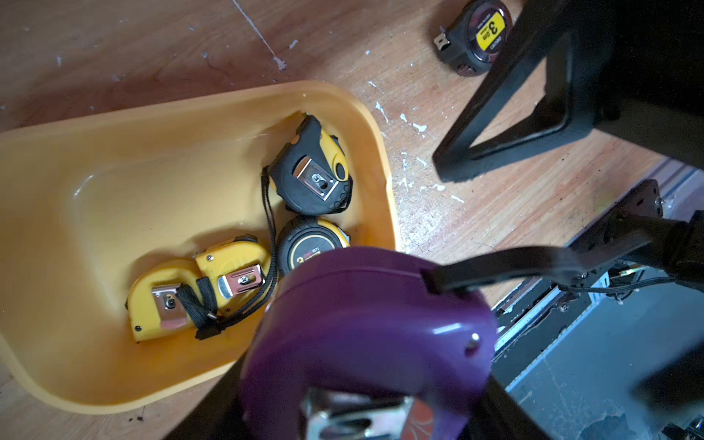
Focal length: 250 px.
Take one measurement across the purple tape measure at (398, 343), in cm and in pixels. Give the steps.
Real size ≈ 5.9 cm
Edge pixels: (252, 343), (495, 343)
Size in pixels = 495 − 252 = 243 px
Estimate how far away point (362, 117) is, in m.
0.174
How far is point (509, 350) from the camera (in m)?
0.339
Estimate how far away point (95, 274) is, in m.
0.193
